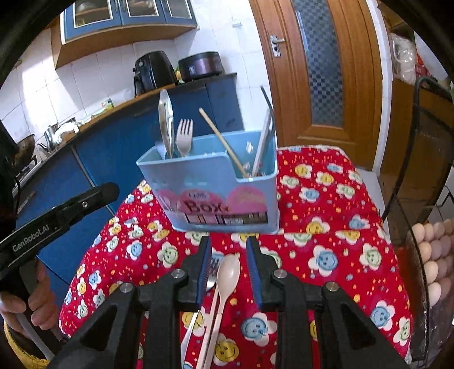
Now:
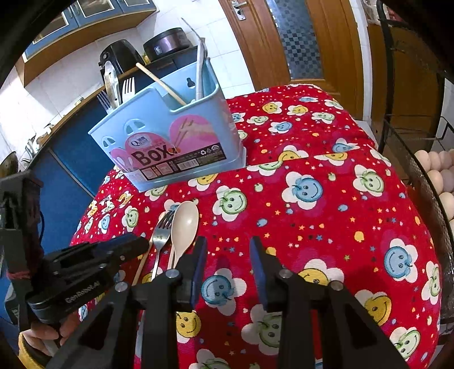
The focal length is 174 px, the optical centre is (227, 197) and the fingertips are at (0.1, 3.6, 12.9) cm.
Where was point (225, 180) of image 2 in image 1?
[265, 242]
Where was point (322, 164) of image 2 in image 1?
[341, 242]
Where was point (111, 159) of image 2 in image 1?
[155, 194]
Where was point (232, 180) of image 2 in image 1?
[271, 244]
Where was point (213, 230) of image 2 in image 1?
[252, 282]
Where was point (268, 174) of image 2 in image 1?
[301, 245]
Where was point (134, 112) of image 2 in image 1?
[200, 170]
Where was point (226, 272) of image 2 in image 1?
[261, 316]
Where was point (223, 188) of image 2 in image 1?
[263, 249]
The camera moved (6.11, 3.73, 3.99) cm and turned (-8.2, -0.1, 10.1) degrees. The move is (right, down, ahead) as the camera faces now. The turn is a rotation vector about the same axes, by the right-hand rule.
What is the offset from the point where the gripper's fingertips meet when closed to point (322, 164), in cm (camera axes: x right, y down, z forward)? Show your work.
In image 1: (341, 242)
Lens distortion: too large to triangulate
Depth by eye ≈ 15.6 cm
Right of the camera ≈ 9.7 cm
Down from the camera ≈ -3.3 cm
Offset = (right, down, depth) - fingertips = (9.7, -3.3, 15.6) - (0.1, 3.6, 12.9) = (9.6, -6.9, 2.7) cm
Is that point where the fingertips would close? no
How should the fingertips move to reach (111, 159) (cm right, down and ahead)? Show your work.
In image 1: (155, 194)
Lens distortion: too large to triangulate
Depth by eye ≈ 21.7 cm
Right of the camera ≈ -17.5 cm
Down from the camera ≈ -5.7 cm
Offset = (right, down, depth) - fingertips = (-17.5, -5.7, 21.7) - (0.1, 3.6, 12.9) = (-17.6, -9.3, 8.8) cm
Is that point where the fingertips would close? no
